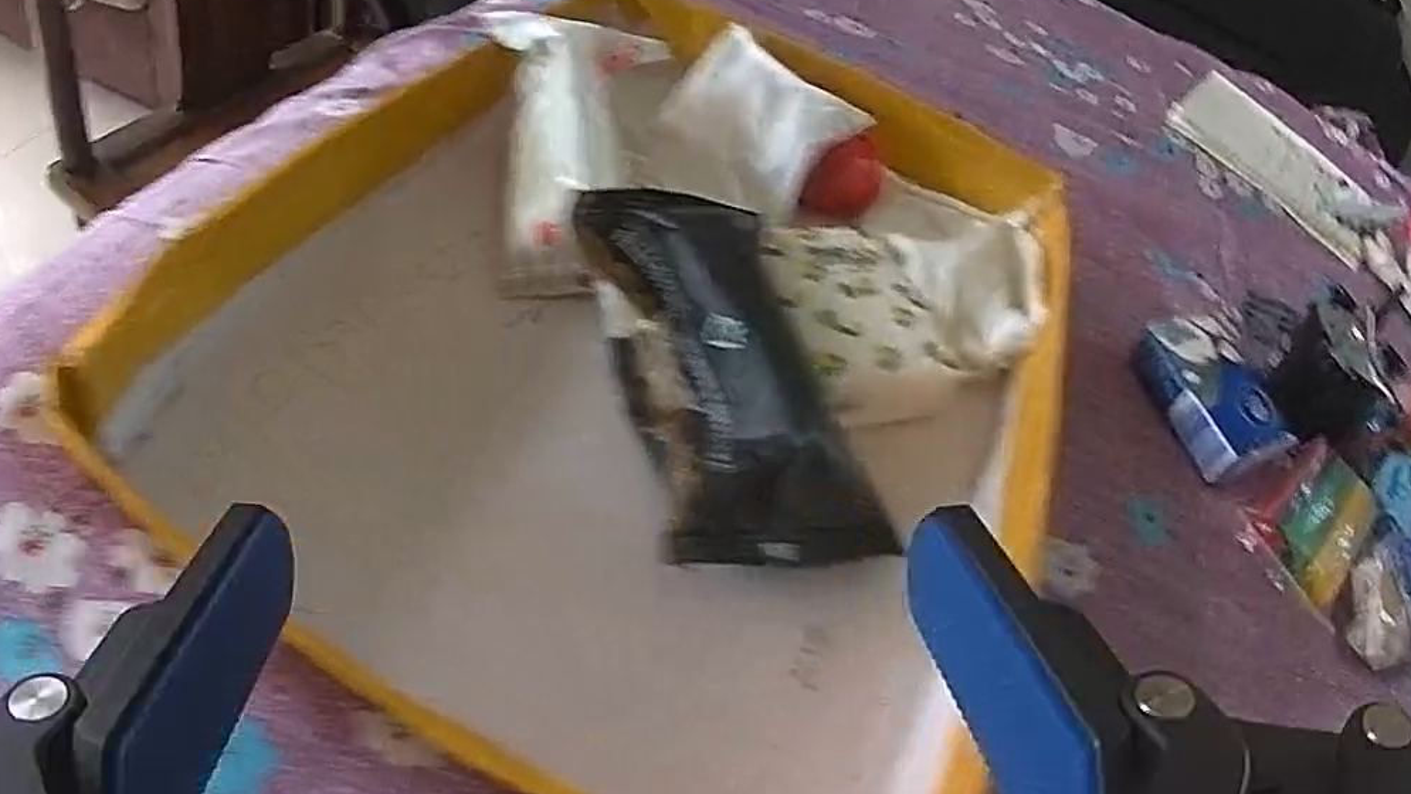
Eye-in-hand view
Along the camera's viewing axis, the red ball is 337mm out.
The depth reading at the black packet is 211mm.
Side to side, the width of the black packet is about 53mm.
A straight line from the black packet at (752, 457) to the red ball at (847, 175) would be 163mm long.
